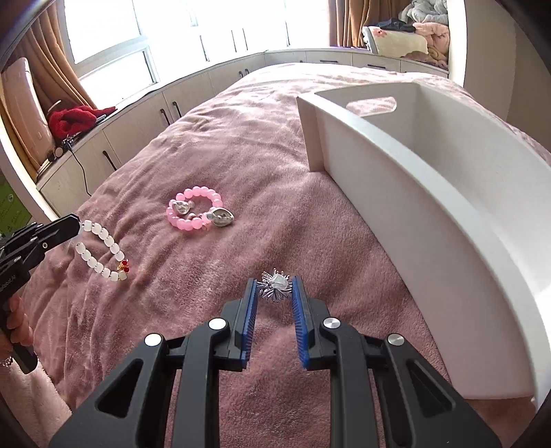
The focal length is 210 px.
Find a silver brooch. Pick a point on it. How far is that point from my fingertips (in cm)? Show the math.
Where the fingertips would meet: pixel (276, 287), depth: about 12.9 cm
Silver brooch: pixel (274, 286), depth: about 11.7 cm
Forward = object depth - fingertip depth = 11.7 - 12.9 = -1.2 cm
Right of the fingertips: about -0.1 cm
Down from the fingertips: about -0.4 cm
Total distance = sqrt(forward^2 + right^2 + down^2) = sqrt((-1.2)^2 + (-0.1)^2 + (-0.4)^2) = 1.3 cm
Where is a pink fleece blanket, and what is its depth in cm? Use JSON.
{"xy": [240, 143], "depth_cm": 30.1}
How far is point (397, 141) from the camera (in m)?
0.095
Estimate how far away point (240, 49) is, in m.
1.759
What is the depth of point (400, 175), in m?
0.098
